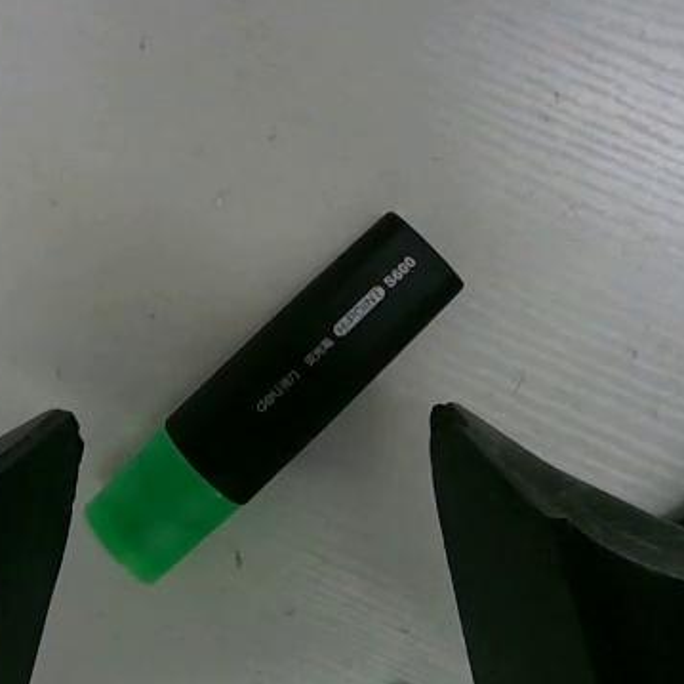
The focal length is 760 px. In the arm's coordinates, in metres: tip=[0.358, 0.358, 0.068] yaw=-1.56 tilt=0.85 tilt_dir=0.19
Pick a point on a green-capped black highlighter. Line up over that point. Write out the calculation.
Green-capped black highlighter: pixel (277, 387)
Spot straight below the gripper: (275, 406)
Offset right in the picture ≈ 0.000 m
Offset up in the picture ≈ 0.004 m
Picture right, in the arm's axes = (cos(yaw), sin(yaw)) = (cos(-1.56), sin(-1.56)) = (0.011, -1.000)
Picture up, in the arm's axes = (-sin(yaw), cos(yaw)) = (1.000, 0.011)
Move = offset right × picture right + offset up × picture up = 0.000 × (0.011, -1.000) + 0.004 × (1.000, 0.011) = (0.004, 0.000) m
Goal = tip + move = (0.358, 0.358) + (0.004, 0.000) = (0.362, 0.358) m
Distance to move = √(0.004² + 0.000²) = 0.004 m
Lined up to begin with (within 0.02 m)? 0.004 < 0.02, so yes
